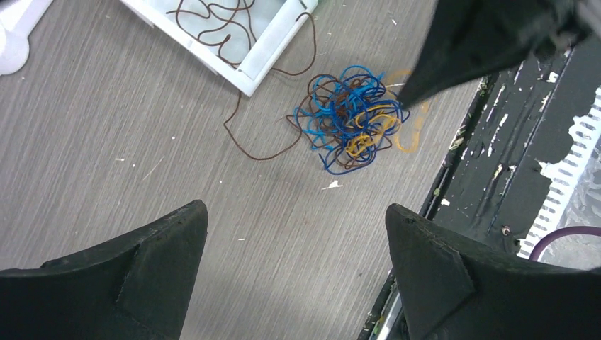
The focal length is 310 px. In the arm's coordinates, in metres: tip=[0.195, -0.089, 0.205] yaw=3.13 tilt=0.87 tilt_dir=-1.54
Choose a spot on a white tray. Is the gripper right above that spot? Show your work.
White tray: at (274, 39)
Going straight down, the gripper lands at: (307, 187)
Offset right in the image ≈ -0.031 m
Offset up in the image ≈ 0.147 m
Image right, in the arm's axes = (cos(yaw), sin(yaw)) = (cos(3.13), sin(3.13)) = (-1.000, 0.012)
Image up, in the arm's axes = (-sin(yaw), cos(yaw)) = (-0.012, -1.000)
Move = offset right * image right + offset up * image up = -0.031 * (-1.000, 0.012) + 0.147 * (-0.012, -1.000) = (0.029, -0.147) m
Goal = tip + move = (0.195, -0.089) + (0.029, -0.147) = (0.224, -0.236) m
Length of the move = sqrt(0.029^2 + (-0.147)^2) = 0.150 m
Lined up (within 0.02 m)? 0.150 >= 0.02, so no
